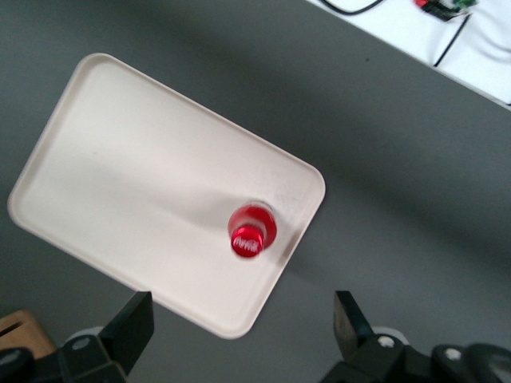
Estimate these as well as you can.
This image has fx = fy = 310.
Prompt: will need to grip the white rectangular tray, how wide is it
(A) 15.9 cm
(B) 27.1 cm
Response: B

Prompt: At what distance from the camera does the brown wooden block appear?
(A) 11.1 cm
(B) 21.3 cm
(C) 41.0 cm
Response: C

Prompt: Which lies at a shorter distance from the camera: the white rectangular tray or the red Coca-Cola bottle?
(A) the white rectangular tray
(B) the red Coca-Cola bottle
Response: B

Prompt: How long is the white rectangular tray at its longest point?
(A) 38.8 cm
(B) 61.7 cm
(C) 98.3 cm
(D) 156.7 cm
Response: A

